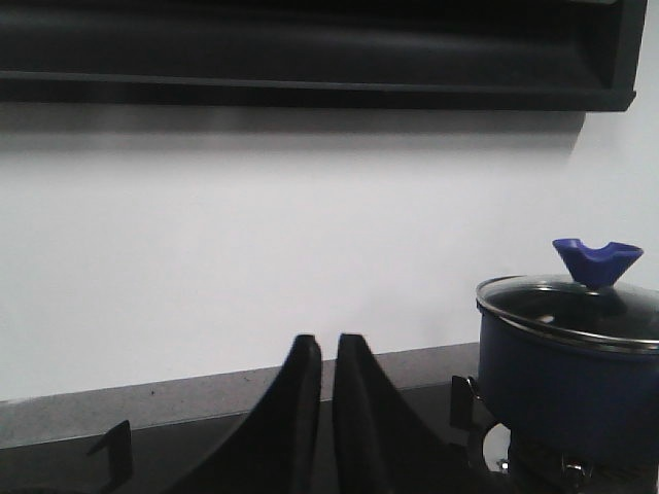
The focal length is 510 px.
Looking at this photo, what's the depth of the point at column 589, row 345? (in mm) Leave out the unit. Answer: 321
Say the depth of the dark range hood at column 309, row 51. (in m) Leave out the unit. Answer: 0.524
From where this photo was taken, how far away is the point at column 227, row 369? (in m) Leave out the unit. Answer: 0.609
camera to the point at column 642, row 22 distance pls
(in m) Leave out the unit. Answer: 0.583
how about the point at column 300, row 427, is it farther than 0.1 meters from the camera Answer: nope
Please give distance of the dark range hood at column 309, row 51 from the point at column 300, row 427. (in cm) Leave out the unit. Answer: 49.8
